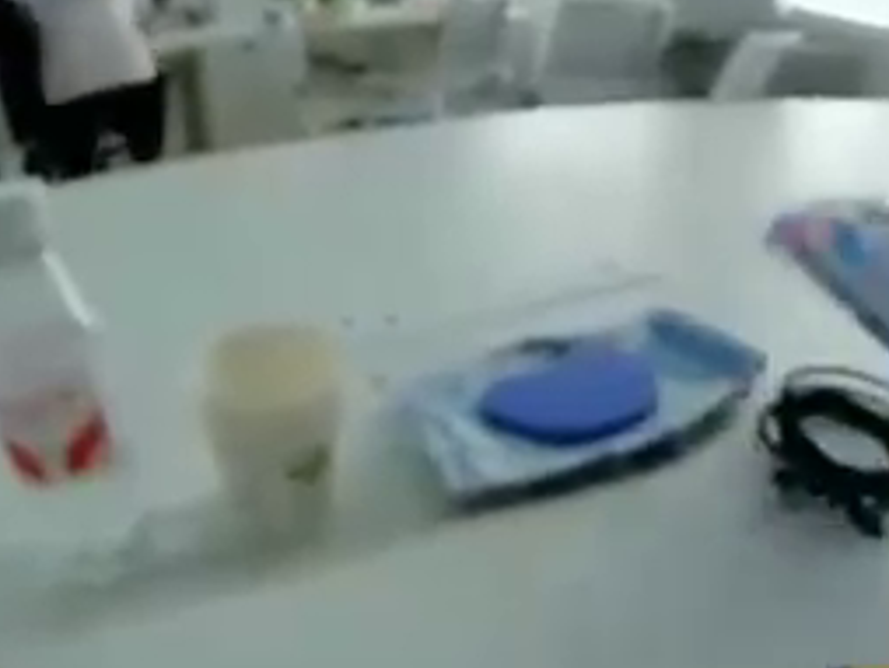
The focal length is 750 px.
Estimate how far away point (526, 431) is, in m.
0.388
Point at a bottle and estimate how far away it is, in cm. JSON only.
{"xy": [50, 428], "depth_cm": 26.2}
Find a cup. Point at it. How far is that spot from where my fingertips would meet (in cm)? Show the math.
Where the fingertips would meet: at (397, 653), depth ≈ 12.4 cm
Cup: at (278, 375), depth ≈ 31.5 cm
Ahead = object depth - fingertip depth = 31.5 - 12.4 = 19.1 cm
Right of the fingertips ≈ -5.4 cm
Down from the fingertips ≈ -4.7 cm
Distance = sqrt(ahead^2 + right^2 + down^2) = sqrt(19.1^2 + (-5.4)^2 + (-4.7)^2) = 20.4 cm
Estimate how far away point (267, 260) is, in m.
0.628
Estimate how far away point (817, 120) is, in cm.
118.8
